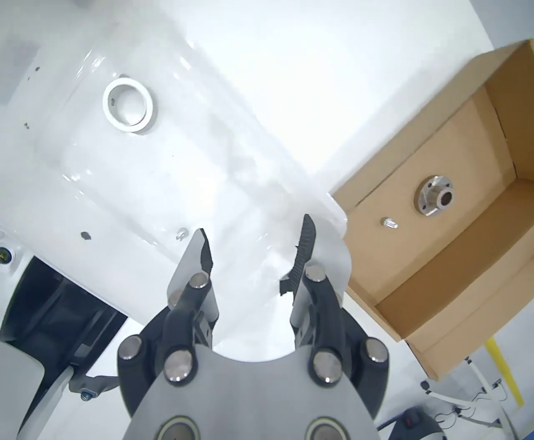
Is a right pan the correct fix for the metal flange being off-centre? yes
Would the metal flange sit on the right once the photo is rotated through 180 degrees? no
